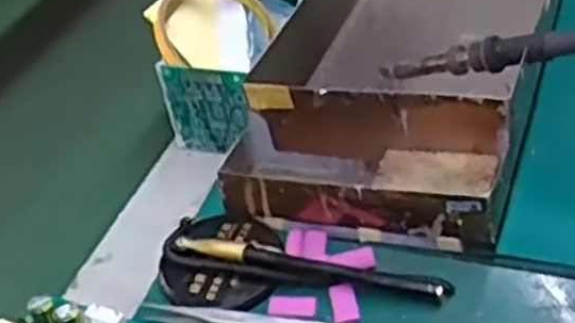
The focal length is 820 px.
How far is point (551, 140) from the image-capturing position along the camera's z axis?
507 mm

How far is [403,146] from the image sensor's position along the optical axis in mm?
471

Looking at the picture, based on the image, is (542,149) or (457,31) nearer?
(542,149)

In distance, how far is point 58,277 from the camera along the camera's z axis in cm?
49.1

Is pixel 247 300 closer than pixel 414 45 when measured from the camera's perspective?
Yes

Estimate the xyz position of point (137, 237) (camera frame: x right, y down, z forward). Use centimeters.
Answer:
(-8.9, 4.5, 50.2)

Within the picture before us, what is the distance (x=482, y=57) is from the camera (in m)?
0.485

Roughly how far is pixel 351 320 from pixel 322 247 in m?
0.050

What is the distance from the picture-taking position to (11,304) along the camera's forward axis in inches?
19.09

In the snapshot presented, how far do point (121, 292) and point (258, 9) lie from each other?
8.58 inches

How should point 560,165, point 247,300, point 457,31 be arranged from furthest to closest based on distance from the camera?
point 457,31, point 560,165, point 247,300

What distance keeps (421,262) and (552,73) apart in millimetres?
201

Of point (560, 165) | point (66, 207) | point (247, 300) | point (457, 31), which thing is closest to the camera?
point (247, 300)

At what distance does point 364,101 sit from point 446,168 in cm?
6.0

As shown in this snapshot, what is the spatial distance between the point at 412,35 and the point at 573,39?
17.1cm

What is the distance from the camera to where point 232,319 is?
0.430 meters

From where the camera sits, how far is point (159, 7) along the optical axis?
536 mm

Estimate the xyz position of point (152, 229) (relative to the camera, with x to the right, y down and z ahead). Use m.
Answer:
(-0.081, 0.041, 0.506)

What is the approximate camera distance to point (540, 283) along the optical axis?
1.378ft

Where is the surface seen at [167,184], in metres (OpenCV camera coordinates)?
(-0.076, 0.015, 0.535)

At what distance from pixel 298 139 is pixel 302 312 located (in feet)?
0.372

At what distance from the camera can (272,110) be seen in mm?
488

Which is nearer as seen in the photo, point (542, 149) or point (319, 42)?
point (542, 149)
